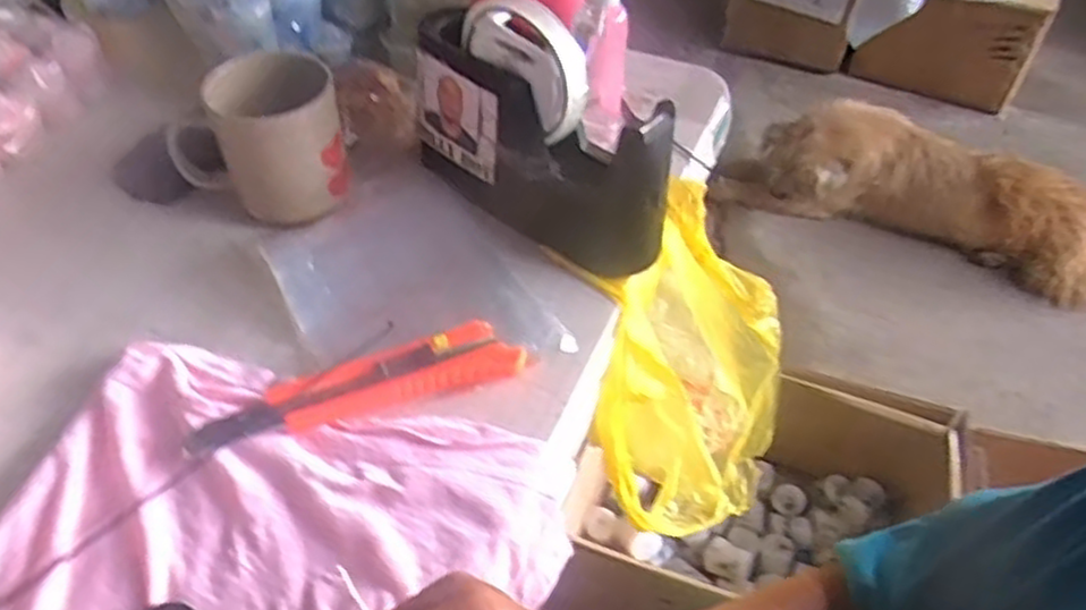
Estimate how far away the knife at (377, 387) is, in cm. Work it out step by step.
Opposite edges: (186, 439), (525, 348)
Actual size across the line of sight: about 18.3 cm
Apparent size = sqrt((525 - 186)^2 + (439 - 348)^2) = 351 px
Focal length: about 820 px
Depth = focal length * actual size / apparent size = 820 * 18.3 / 351 = 42.8 cm
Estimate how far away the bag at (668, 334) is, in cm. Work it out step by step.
Opposite edges: (668, 184), (749, 509)
Actual size across the line of sight: about 21.4 cm
Apparent size = sqrt((749 - 668)^2 + (509 - 184)^2) = 335 px
Depth = focal length * actual size / apparent size = 820 * 21.4 / 335 = 52.4 cm
